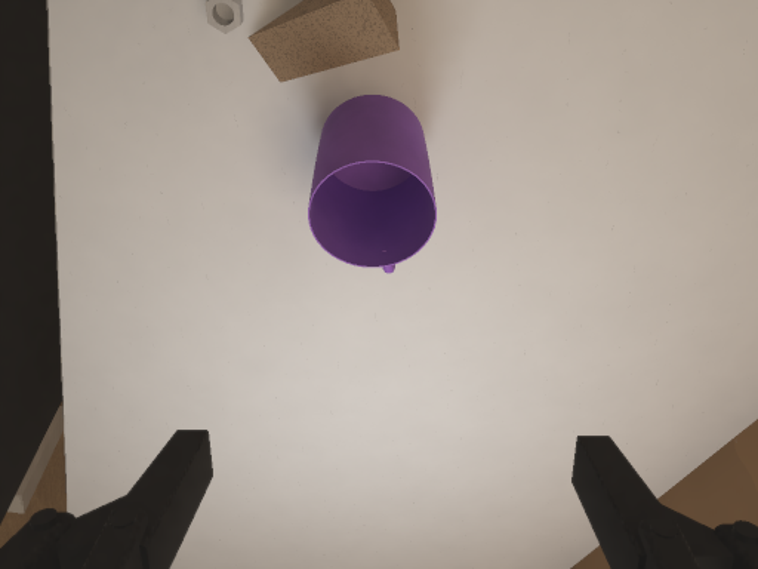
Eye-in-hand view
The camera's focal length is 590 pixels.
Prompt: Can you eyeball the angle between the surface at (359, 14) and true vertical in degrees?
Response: 53

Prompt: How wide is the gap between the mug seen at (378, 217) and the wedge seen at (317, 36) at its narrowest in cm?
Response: 4.1

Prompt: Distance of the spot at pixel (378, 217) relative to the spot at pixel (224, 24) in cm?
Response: 20.1

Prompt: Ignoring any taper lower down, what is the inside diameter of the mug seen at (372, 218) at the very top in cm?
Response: 9.7

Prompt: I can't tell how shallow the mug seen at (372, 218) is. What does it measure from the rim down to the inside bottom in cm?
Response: 11.3

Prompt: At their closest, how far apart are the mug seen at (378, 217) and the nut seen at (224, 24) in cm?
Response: 10.1

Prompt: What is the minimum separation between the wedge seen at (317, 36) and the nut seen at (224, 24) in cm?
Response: 1.2

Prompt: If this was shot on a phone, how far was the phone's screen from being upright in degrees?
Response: 49

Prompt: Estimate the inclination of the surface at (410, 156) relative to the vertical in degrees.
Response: 0

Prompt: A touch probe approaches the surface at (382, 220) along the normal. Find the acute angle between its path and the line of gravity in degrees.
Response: 89

